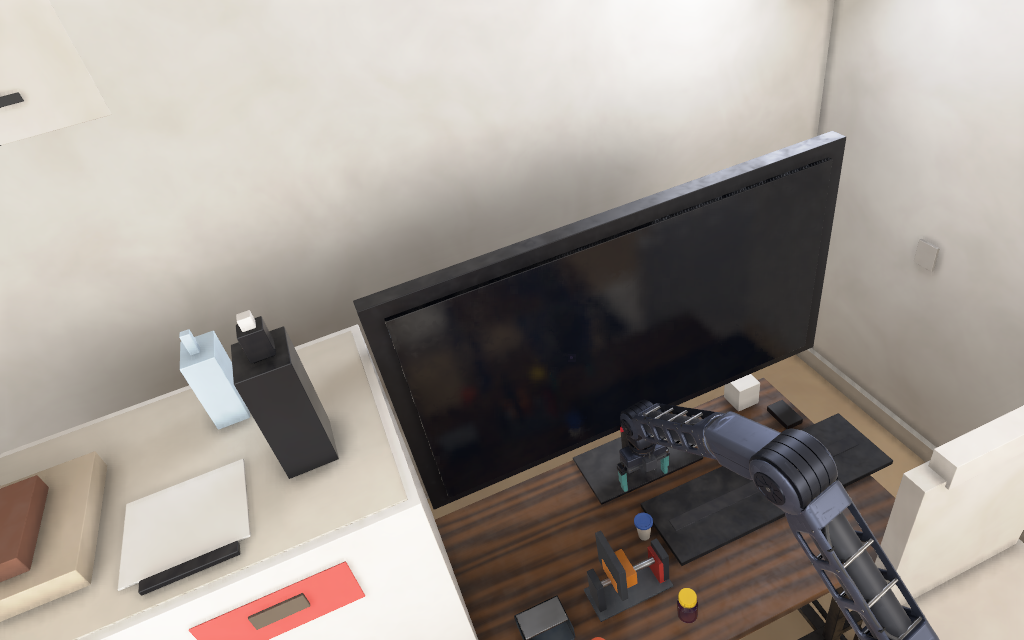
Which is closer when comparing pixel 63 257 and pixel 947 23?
pixel 63 257

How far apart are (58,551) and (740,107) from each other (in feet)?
8.105

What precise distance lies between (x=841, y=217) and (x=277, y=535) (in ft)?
8.332

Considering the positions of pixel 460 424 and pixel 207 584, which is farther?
pixel 460 424

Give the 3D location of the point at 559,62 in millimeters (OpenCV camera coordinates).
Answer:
(155, -838, 2170)

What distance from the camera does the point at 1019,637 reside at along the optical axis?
1.714m

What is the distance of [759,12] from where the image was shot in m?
2.344

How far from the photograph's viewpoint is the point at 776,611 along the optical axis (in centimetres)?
169.5

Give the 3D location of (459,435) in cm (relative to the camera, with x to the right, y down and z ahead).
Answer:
(-13.7, 30.2, 174.4)

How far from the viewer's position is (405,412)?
1.652m

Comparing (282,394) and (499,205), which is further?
(499,205)

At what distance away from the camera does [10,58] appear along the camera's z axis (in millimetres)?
1639

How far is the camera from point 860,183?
2626 millimetres

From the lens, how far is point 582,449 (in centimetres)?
314.9

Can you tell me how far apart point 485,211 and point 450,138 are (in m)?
0.303

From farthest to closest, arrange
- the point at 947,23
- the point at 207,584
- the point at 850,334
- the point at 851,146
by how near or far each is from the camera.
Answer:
the point at 850,334 > the point at 851,146 > the point at 947,23 > the point at 207,584

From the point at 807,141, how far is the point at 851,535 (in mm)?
1024

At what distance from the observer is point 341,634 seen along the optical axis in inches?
51.72

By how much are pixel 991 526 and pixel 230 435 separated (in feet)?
6.249

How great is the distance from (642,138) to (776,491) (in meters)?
1.625

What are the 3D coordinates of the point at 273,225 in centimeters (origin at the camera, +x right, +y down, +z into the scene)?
(-75.5, -29.9, 211.0)

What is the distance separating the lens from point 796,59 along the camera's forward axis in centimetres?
251.0

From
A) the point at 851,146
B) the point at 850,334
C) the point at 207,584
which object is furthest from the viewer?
the point at 850,334
